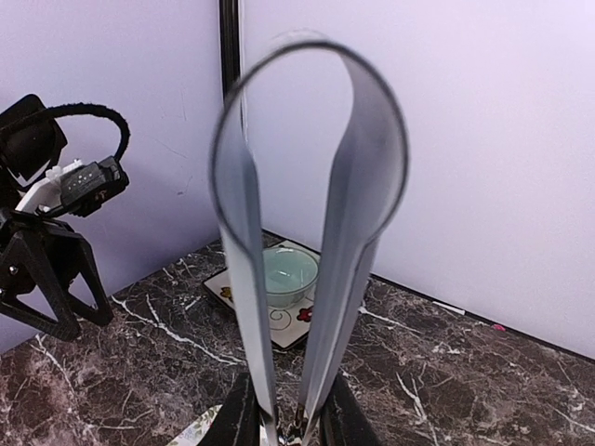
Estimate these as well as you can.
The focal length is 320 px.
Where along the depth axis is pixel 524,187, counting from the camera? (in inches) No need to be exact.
14 in, roughly.
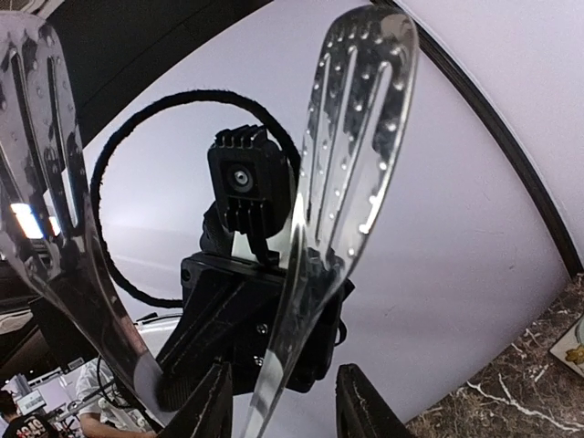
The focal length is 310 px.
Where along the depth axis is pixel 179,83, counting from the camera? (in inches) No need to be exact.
25 in, roughly.
